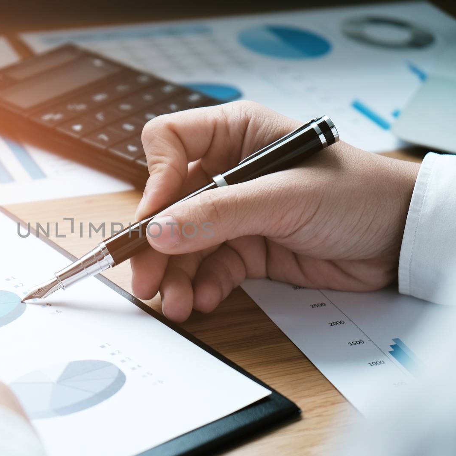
For the silver pen grip at (86, 266), the width is 0.9 cm.
Depth comparison of the calculator key at (103, 138) and the black fountain pen at (235, 175): the farther is the calculator key.
The silver pen grip at (86, 266) lies at roughly 41.4 cm from the camera.
The camera sees the calculator at (75, 106) at a depth of 55.0 cm.
